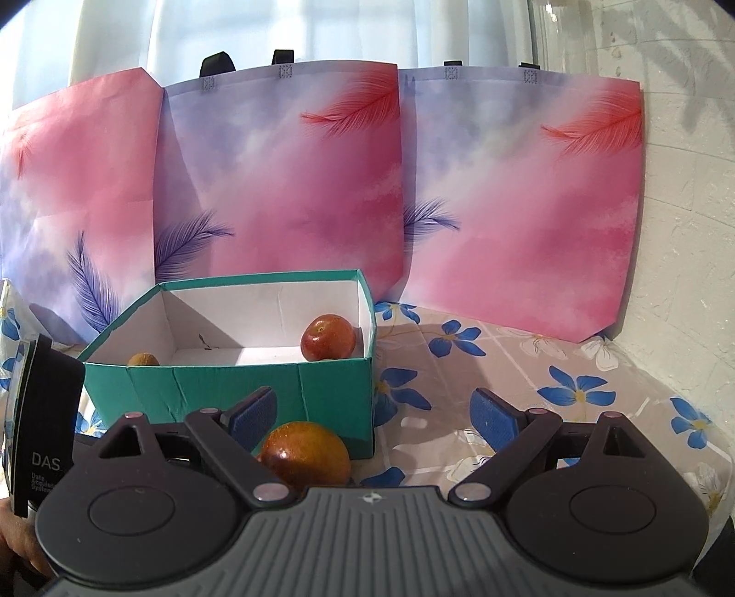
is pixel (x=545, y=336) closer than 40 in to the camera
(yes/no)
Yes.
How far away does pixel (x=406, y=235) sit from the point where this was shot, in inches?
21.8 in.
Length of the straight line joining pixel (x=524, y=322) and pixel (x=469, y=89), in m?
0.371 m.
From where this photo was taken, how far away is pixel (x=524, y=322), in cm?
49.6 cm.
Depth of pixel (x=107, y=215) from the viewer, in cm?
40.4 cm.
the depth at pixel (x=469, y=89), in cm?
42.3 cm.
